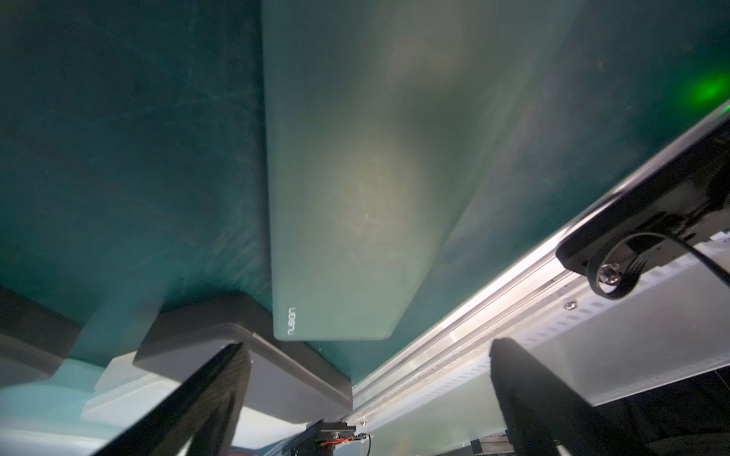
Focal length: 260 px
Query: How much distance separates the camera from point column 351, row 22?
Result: Approx. 2.4 in
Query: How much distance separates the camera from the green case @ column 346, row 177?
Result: Approx. 3.4 in
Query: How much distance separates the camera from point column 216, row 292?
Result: Approx. 6.0 in
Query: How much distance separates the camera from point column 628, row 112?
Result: Approx. 4.2 in
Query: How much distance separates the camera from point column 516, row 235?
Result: Approx. 6.0 in
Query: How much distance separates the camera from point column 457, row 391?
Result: Approx. 12.9 in
